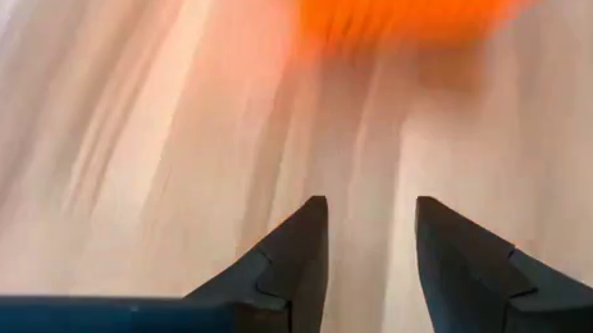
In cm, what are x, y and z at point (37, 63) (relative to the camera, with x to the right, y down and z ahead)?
(-10.2, -4.1, 17.2)

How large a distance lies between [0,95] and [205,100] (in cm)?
7.7

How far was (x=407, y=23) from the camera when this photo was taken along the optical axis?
0.523ft

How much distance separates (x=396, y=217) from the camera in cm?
15.2

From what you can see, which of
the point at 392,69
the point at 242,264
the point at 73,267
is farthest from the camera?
the point at 392,69

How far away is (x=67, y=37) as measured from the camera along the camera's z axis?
0.176m

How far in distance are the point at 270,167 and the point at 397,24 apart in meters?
0.075

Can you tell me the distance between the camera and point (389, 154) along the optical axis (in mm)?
160

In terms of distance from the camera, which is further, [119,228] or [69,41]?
[69,41]

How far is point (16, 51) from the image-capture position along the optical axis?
0.568 feet

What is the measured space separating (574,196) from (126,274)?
0.168 m

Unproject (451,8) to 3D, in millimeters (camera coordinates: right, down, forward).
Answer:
(59, -60, 150)

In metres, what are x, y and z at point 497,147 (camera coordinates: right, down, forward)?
(0.081, -0.007, 0.160)

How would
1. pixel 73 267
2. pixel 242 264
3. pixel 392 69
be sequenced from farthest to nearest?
1. pixel 392 69
2. pixel 73 267
3. pixel 242 264

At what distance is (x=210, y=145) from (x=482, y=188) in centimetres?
10.5

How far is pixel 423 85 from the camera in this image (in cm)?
16.9

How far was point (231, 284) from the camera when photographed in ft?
0.208

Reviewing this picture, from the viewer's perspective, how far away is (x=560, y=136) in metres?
0.162

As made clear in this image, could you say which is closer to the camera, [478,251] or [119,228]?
[478,251]

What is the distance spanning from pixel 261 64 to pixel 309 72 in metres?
0.020

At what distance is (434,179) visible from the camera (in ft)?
0.512

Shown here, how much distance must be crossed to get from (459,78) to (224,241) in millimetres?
116
